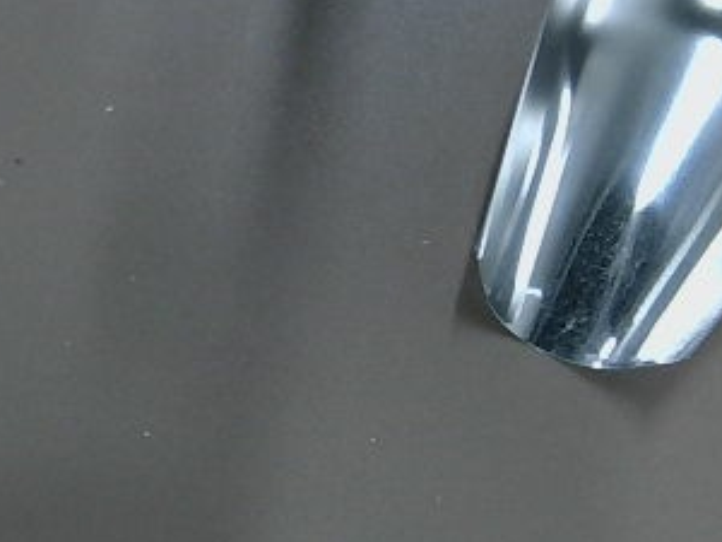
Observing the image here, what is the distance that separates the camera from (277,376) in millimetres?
345

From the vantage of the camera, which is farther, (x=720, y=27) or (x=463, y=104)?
(x=463, y=104)

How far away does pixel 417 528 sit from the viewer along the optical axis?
34.1cm

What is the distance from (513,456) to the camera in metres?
0.35

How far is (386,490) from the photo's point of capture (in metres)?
0.34

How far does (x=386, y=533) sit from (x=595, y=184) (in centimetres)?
12.2

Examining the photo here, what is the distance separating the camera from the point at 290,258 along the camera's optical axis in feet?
1.15

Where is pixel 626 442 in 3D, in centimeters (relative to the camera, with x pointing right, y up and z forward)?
(8.2, -5.3, 35.0)

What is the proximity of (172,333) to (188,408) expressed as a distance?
0.94 inches

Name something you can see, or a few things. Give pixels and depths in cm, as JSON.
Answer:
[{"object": "metal scoop", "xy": [691, 124], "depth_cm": 33.6}]

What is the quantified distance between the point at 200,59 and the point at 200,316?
83 millimetres

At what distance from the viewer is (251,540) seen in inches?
13.26

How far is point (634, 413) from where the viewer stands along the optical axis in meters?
0.35

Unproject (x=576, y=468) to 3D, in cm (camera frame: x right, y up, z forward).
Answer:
(6.6, -6.1, 34.8)

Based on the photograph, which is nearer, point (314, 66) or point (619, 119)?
point (619, 119)

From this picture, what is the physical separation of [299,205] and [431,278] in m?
0.05

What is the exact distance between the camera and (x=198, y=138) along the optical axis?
0.35 meters
